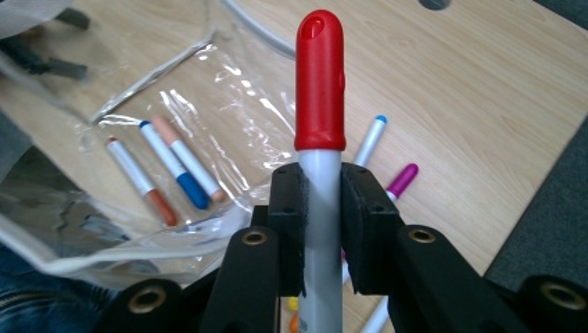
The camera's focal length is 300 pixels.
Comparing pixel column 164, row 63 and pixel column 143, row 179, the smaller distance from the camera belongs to pixel column 143, row 179.
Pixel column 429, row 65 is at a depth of 40.1 centimetres.
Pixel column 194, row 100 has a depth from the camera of 38.5 centimetres.
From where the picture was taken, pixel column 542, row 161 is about 36.2 centimetres away.
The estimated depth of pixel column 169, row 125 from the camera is 36.5 centimetres.
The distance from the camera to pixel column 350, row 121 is 37.7 centimetres.
